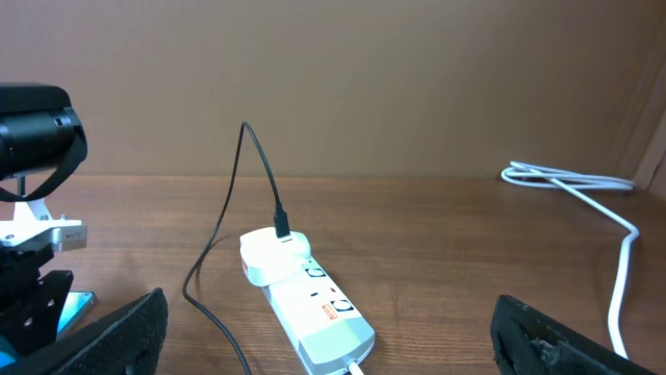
distance from camera to pixel (x=366, y=326)? Report lengths in millimetres. Tell me briefly. Answer: I'd say 298 mm.
For this photo, is pixel (x=323, y=230) or pixel (x=449, y=134) closer to the camera? Tell me briefly. Answer: Pixel (x=323, y=230) sits closer.
Estimate the camera's range to pixel (x=139, y=165). Report lengths in millimetres. Tell me briefly. Answer: About 652 mm from the camera.
Guess how far pixel (x=497, y=296) is from the lens. Report lengths in millimetres. Tell me briefly. Answer: Depth: 358 mm.
